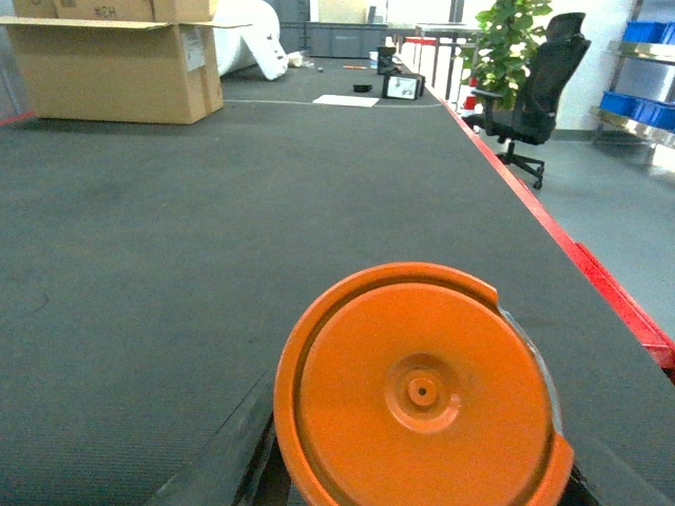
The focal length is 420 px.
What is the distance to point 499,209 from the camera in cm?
73.3

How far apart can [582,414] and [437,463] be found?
36.3cm

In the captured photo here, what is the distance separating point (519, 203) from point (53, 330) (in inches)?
28.18

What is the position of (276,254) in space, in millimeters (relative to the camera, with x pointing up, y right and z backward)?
(11, -92, -573)

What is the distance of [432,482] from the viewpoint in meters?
0.064

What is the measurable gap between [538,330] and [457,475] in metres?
0.435

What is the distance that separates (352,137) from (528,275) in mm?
676

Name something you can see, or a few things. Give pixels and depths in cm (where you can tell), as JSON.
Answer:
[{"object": "black office chair", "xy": [533, 89]}, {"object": "round orange cap", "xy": [422, 391], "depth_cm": 6.7}]

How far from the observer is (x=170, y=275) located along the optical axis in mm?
521

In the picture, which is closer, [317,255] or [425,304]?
[425,304]

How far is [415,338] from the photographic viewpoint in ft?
0.222

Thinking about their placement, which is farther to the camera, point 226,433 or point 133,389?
point 133,389

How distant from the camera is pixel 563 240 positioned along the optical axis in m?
0.629

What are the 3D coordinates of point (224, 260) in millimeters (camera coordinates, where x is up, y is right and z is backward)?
(2, -158, -555)

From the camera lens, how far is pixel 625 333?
1.481 feet

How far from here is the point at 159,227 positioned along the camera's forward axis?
636 mm

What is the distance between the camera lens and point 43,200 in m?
0.713
